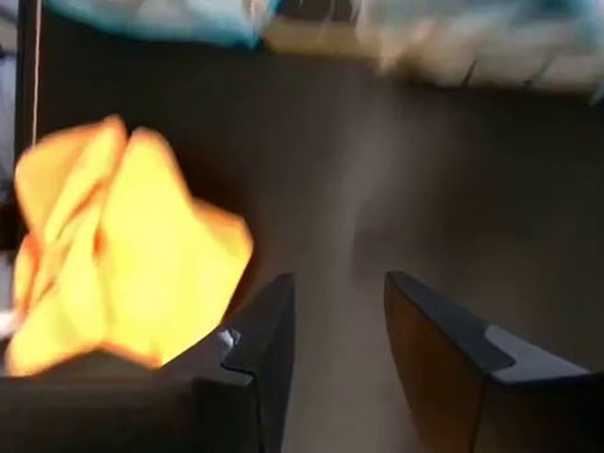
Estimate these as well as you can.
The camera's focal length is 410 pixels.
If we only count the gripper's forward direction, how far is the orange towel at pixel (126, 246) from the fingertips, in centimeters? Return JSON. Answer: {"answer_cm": 14.8}
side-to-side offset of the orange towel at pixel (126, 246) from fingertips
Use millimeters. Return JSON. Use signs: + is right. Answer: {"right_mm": -131}
